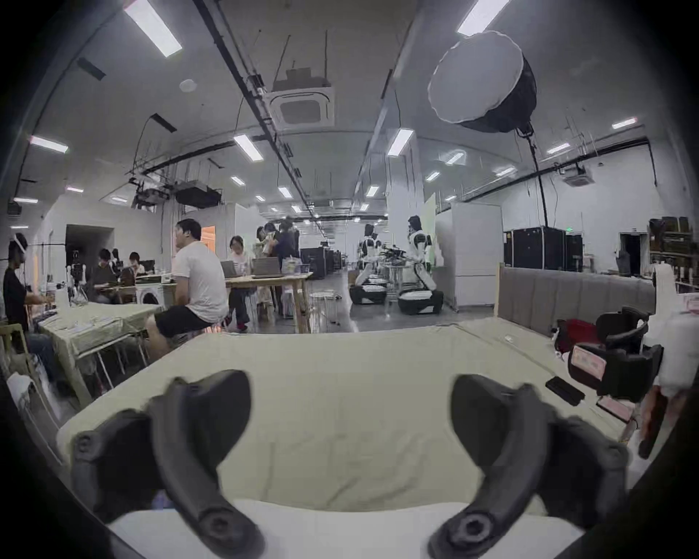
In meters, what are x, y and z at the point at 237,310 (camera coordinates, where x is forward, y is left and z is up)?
(2.459, 1.489, -0.401)

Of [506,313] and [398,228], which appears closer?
[506,313]

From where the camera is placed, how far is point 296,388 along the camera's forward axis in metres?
0.626

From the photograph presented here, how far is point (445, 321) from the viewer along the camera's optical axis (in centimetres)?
265.3

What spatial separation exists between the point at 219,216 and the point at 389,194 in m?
5.755

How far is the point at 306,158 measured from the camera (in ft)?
21.639

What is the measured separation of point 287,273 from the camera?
7.317 feet

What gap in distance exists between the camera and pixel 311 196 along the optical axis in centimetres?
845.7

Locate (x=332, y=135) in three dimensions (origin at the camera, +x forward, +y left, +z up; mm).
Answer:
(5553, 561, 4604)

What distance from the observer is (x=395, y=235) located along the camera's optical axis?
5.956 m

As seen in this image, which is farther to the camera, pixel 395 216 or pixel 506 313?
pixel 395 216

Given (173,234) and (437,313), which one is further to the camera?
(173,234)

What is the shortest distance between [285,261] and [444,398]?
2142mm

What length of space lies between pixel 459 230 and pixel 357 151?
5.169 meters

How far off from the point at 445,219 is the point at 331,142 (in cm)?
490.7

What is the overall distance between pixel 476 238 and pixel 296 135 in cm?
602.8

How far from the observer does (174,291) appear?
5.726ft

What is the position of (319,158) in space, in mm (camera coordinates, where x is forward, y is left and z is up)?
(6645, 1114, 4417)

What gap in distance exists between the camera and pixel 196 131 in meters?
3.427

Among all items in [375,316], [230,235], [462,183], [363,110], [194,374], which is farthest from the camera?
[462,183]

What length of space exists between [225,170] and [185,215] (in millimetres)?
2269

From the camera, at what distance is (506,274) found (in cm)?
110.9

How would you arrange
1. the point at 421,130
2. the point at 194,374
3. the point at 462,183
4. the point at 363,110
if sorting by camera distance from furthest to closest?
the point at 462,183, the point at 421,130, the point at 363,110, the point at 194,374
